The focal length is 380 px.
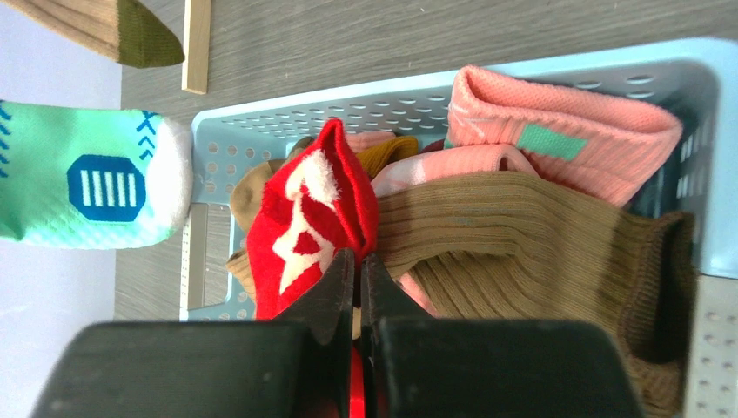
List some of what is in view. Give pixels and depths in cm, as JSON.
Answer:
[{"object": "ribbed brown sock", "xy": [540, 244], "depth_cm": 13.6}, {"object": "red sock", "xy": [305, 218], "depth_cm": 16.3}, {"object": "pink sock", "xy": [566, 131], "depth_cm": 12.9}]

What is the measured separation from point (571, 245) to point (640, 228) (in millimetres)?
35

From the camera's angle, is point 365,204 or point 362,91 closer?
point 365,204

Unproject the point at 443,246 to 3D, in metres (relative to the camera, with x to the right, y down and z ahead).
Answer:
(0.032, 0.013, 0.152)

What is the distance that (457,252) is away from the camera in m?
0.156

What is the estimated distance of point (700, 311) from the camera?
0.101 meters

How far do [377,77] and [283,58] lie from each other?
0.111 meters

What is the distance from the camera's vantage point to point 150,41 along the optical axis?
9.10 inches

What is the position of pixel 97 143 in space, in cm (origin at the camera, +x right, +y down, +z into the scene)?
(-17.9, -4.7, 25.0)

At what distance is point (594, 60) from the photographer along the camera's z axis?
0.392 feet

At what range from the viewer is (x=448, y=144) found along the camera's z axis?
0.178 metres

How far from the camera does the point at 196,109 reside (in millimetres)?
429

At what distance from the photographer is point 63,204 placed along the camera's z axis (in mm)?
239

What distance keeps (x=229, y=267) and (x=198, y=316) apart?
4.5 centimetres

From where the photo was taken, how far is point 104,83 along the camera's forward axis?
622 millimetres

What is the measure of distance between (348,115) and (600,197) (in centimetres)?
13.1

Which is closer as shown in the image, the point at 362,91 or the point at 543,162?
the point at 543,162

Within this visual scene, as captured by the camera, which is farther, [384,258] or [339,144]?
[384,258]
